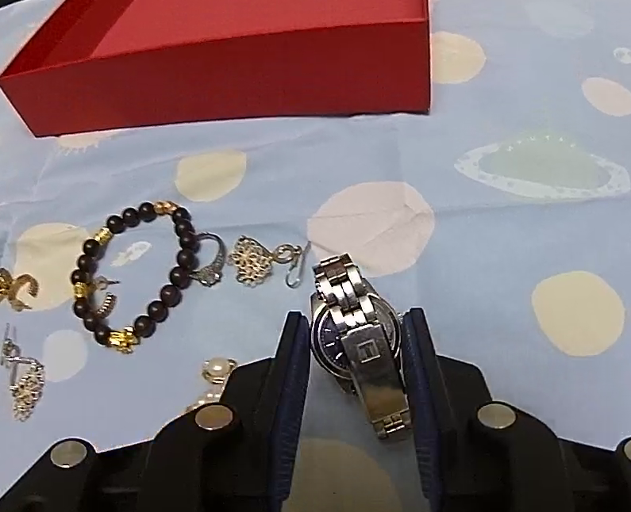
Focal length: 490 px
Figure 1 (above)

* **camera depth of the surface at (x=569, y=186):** 18 centimeters
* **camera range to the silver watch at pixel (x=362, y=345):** 11 centimeters
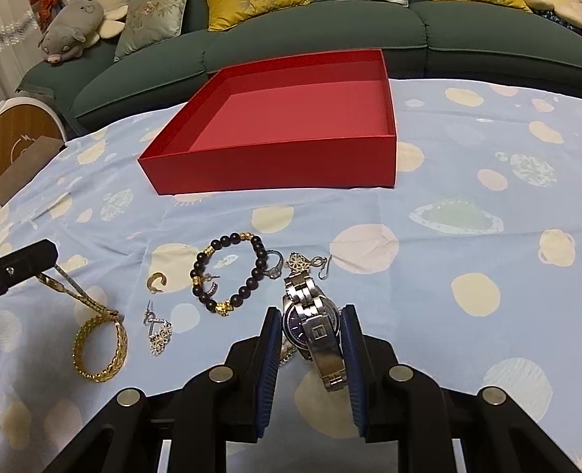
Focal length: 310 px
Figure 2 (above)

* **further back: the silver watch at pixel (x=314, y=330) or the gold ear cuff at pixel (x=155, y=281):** the gold ear cuff
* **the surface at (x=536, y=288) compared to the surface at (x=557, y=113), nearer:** the surface at (x=536, y=288)
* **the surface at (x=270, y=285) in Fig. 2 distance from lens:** 21 centimeters
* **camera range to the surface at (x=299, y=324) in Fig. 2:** 12 centimeters
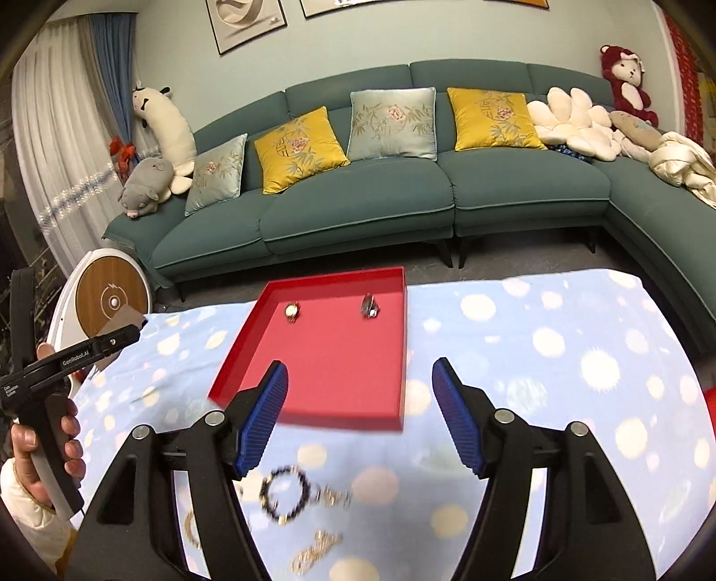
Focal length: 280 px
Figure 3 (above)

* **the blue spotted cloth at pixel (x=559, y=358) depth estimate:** 27 centimeters
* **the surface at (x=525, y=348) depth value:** 30 centimeters
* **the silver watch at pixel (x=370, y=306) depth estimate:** 41 centimeters
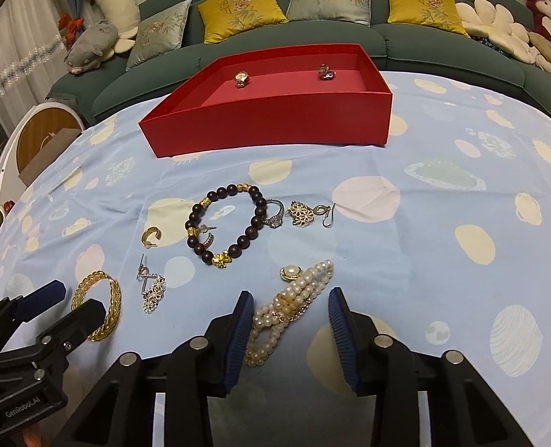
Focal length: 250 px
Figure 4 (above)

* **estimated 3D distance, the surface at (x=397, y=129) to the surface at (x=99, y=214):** 32 centimeters
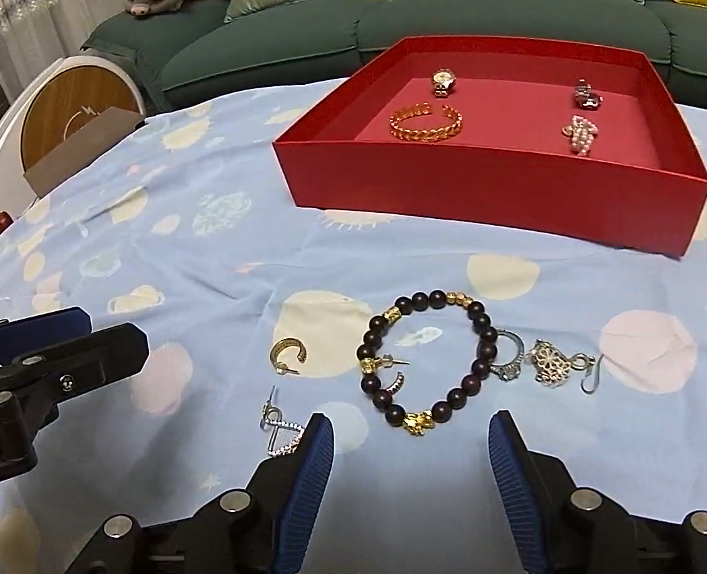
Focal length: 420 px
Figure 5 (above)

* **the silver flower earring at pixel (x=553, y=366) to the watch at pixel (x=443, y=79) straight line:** 29 centimeters
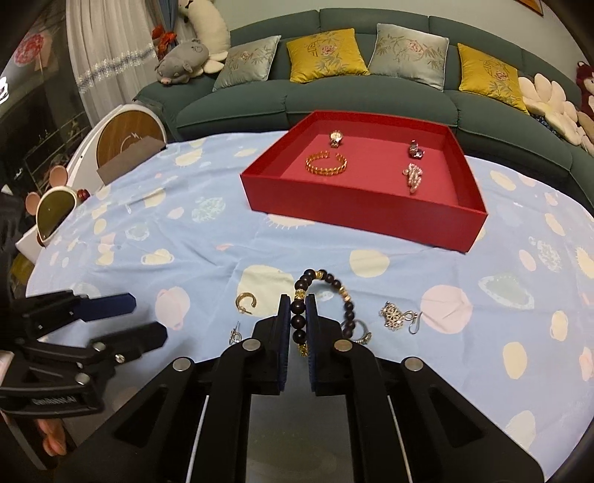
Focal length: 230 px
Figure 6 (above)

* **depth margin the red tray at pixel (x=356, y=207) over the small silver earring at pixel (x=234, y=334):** 4 centimeters
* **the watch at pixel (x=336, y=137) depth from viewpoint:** 34 centimeters
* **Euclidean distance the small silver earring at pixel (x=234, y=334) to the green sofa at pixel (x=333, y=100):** 88 centimeters
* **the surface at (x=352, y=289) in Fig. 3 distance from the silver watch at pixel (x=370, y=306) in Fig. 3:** 5 centimeters
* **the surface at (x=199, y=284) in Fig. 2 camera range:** 21 centimeters
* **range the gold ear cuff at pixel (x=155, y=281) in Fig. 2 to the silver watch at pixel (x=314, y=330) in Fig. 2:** 17 centimeters
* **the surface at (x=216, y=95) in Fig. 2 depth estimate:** 41 centimeters
